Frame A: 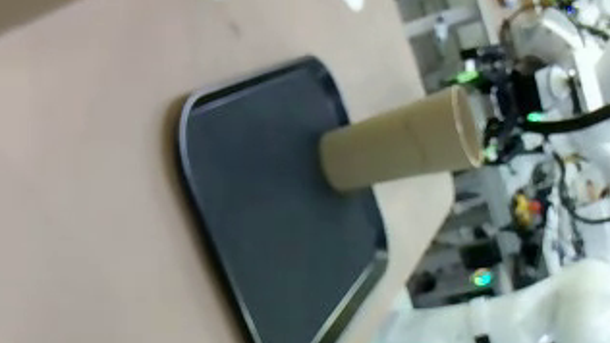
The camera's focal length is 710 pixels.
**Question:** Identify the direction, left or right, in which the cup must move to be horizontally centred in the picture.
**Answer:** Left

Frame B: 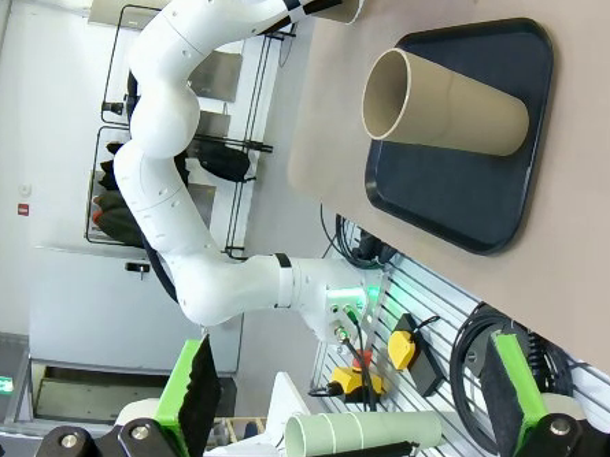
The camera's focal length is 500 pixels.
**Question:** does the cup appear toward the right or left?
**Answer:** Right

